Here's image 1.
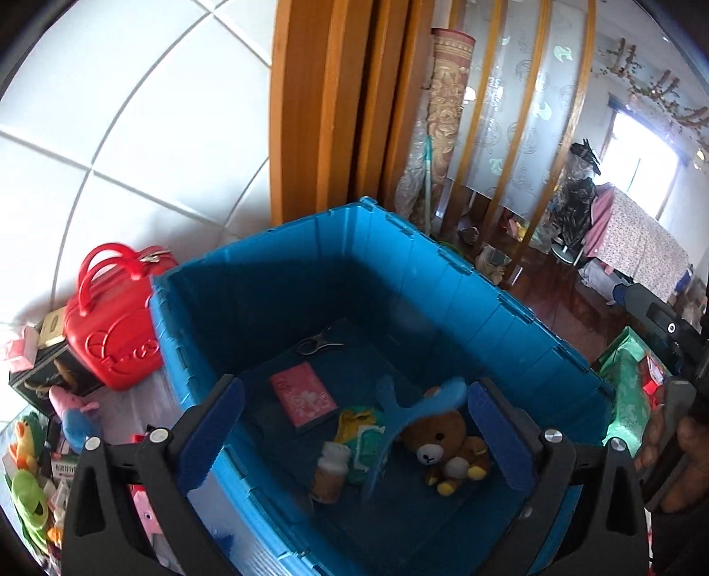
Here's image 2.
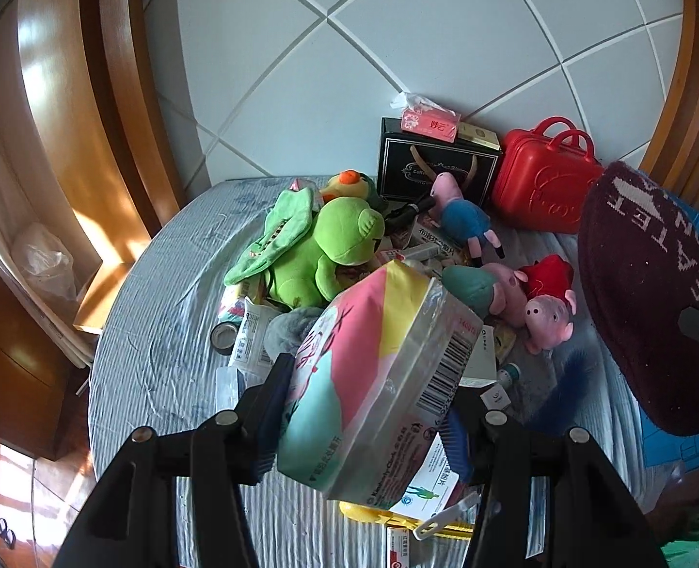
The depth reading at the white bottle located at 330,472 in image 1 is 14 inches.
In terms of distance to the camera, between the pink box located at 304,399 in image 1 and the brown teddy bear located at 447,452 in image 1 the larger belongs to the pink box.
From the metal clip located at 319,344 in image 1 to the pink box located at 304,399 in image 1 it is 6 inches.
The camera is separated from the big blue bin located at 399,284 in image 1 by 20 inches.
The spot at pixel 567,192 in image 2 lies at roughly 22 inches from the camera.
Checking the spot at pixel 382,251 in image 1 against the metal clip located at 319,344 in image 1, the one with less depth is the spot at pixel 382,251 in image 1.
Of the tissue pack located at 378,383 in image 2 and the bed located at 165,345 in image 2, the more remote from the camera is the bed.
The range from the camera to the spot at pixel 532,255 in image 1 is 107 inches.
